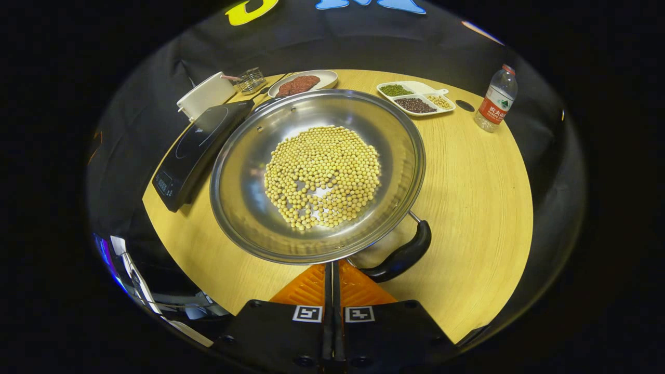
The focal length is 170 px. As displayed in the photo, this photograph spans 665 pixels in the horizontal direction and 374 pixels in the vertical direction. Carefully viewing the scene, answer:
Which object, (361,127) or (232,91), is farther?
(232,91)

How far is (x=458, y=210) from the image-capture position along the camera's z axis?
0.586 ft

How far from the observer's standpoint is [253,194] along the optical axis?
20.5 centimetres

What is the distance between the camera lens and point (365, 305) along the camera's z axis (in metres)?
0.07

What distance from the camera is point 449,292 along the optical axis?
131mm

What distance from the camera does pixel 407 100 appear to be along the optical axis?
11.07 inches

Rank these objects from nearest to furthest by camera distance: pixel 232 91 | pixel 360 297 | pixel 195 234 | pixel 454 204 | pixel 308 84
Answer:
pixel 360 297 < pixel 454 204 < pixel 195 234 < pixel 308 84 < pixel 232 91

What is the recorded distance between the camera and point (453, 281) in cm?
13.7

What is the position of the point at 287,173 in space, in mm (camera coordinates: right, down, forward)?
(-63, -28, 221)

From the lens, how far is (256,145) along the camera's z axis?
227 millimetres

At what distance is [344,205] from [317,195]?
0.04 metres

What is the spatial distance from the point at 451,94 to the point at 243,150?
1.748 ft

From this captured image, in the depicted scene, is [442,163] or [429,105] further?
[429,105]

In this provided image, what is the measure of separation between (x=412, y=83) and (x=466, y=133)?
8.67 inches

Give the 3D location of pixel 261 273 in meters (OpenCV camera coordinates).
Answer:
(-0.098, 0.126, 0.185)

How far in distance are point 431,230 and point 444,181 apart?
8.5cm

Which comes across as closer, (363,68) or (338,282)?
(338,282)

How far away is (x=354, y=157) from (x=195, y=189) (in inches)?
13.55

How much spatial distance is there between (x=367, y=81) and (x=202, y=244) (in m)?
0.59

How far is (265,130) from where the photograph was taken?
0.754ft

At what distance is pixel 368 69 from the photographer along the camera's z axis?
424 mm

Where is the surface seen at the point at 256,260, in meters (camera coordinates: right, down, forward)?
(-0.107, 0.109, 0.195)

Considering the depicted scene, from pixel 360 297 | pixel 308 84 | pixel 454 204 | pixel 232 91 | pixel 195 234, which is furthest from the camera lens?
pixel 232 91
